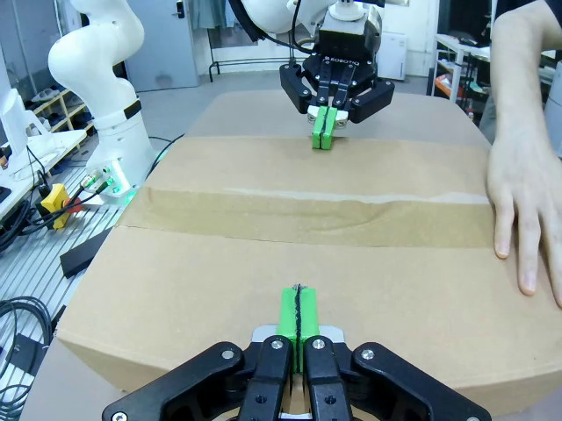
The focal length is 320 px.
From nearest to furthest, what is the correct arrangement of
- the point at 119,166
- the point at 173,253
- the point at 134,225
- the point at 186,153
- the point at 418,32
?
the point at 173,253, the point at 134,225, the point at 186,153, the point at 119,166, the point at 418,32

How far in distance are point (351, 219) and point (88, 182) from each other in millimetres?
654

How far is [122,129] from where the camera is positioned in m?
0.602

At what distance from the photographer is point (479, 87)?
2.139 meters

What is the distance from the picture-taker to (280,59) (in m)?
3.685

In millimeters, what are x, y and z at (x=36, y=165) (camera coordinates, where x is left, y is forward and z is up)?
(735, 740, 156)

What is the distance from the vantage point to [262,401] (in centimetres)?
8.0

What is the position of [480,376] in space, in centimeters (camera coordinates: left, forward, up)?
(-9.5, 11.7, -7.6)

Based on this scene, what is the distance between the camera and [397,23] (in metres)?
3.203

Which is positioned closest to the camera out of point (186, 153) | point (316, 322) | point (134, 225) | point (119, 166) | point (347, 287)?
point (316, 322)

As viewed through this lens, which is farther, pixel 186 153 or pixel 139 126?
pixel 139 126

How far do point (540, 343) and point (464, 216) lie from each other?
117mm

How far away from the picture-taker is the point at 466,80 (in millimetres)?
2236

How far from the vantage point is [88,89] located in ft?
1.627

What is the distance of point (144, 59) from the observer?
3394mm

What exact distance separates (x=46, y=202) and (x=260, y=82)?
3347 mm

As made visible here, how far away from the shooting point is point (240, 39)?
3.547m

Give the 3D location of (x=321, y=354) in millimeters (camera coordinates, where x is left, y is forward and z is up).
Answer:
(-13, 96, -45)

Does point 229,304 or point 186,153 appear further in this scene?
point 186,153

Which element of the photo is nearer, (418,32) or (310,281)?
(310,281)

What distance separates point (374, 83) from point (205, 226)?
0.759 feet

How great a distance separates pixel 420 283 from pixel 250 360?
0.107 m

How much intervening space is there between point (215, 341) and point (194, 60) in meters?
3.946
